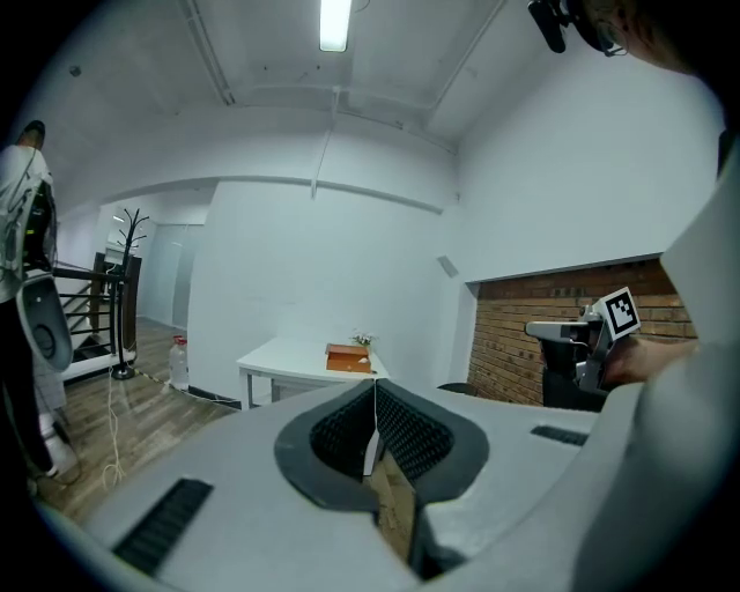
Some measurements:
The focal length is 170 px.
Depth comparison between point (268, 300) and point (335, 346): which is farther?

point (268, 300)

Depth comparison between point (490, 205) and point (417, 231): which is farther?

point (417, 231)

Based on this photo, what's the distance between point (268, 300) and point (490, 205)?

2.04 m

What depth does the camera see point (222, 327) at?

1.26 m

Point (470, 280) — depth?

1.42 m

